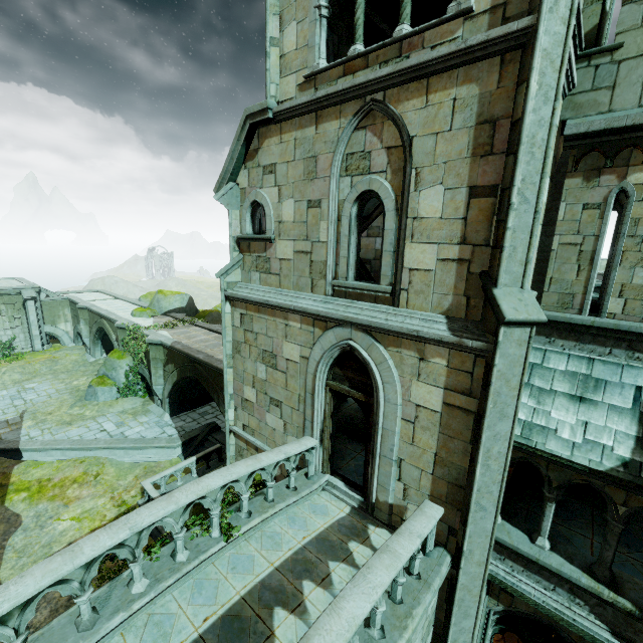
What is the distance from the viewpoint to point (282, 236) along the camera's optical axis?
826cm

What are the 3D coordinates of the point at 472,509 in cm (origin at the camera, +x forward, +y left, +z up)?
(568, -267, -333)

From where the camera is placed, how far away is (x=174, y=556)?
5484mm

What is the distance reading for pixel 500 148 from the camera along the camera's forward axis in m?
4.95

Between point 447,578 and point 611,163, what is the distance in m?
8.56

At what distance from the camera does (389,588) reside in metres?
5.37

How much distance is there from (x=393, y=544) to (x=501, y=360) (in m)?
3.28

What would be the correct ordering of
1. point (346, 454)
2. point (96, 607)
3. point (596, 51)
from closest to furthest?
point (96, 607)
point (596, 51)
point (346, 454)

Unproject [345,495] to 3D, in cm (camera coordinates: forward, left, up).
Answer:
(789, -58, -428)

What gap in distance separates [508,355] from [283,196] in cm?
610

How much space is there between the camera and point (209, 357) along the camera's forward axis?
54.1ft

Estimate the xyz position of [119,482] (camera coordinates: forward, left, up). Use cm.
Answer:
(1600, 1007, -802)

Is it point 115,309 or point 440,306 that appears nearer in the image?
point 440,306

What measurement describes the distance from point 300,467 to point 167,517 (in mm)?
4227

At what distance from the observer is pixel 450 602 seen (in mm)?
6379

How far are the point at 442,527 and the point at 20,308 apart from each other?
37.7m

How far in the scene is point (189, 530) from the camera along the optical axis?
605 cm

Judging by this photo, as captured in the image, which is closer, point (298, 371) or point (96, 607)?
point (96, 607)

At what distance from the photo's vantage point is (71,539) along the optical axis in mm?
13094

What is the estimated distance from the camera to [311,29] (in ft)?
22.1

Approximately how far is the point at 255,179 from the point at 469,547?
9.50 m

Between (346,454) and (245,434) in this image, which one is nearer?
(346,454)

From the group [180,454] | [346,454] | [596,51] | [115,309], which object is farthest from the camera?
[115,309]
